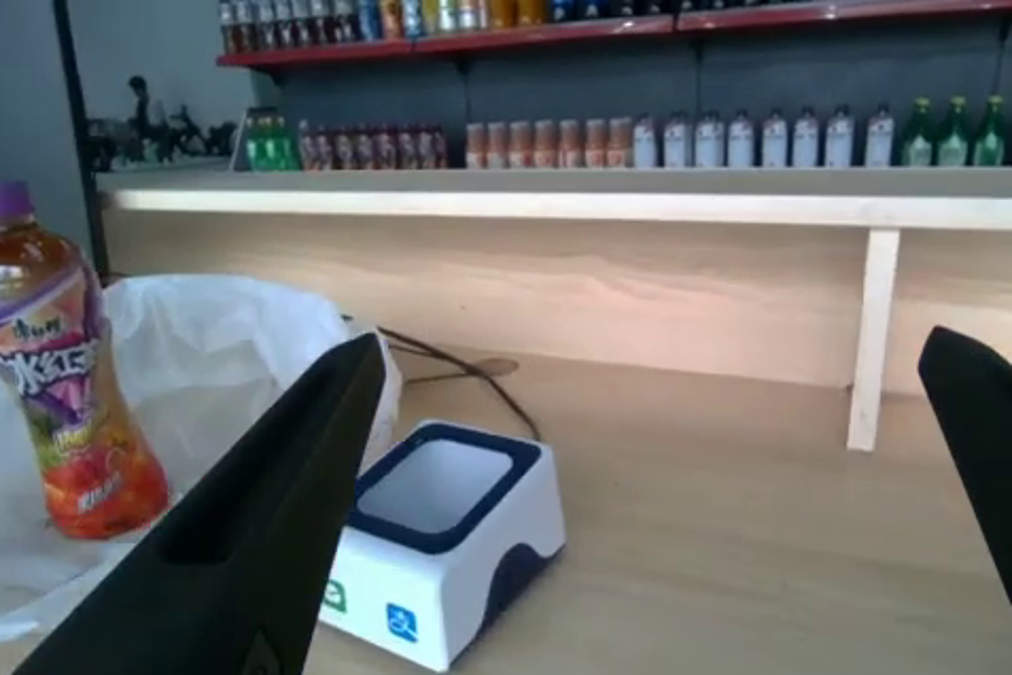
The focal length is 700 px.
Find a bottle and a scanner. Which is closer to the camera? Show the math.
Bottle: pixel (47, 364), depth: about 41.2 cm
Scanner: pixel (440, 542), depth: about 32.9 cm
Comparison: 32.9 < 41.2
Answer: scanner
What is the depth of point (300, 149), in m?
2.199
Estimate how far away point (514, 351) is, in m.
0.727
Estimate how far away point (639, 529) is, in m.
0.432
